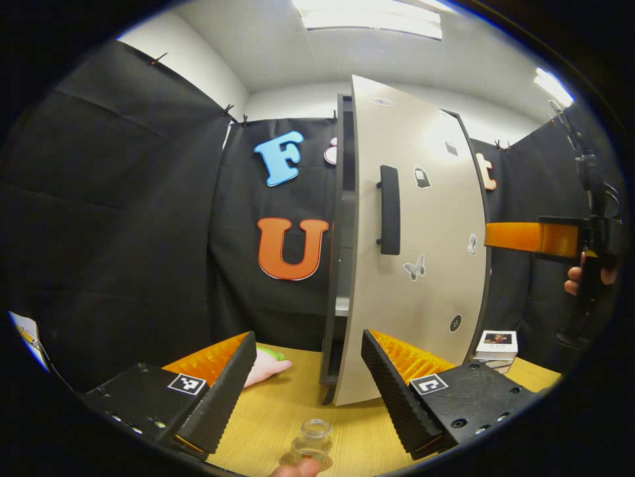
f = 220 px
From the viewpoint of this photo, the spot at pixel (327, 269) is 84.5cm away.
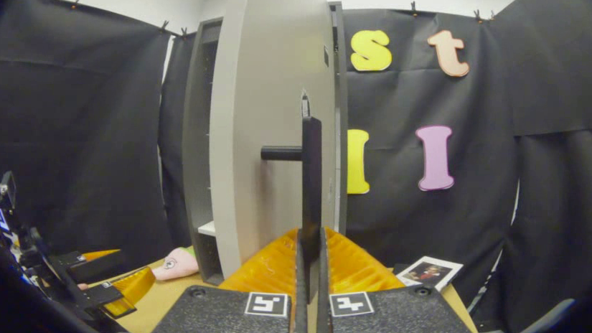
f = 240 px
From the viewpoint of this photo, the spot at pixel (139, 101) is 95.9cm away.
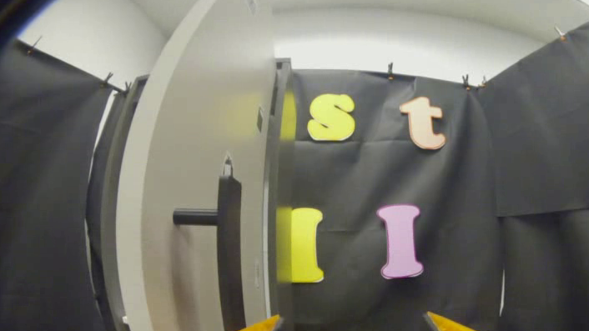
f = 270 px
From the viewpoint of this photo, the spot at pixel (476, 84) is 105.6cm away.
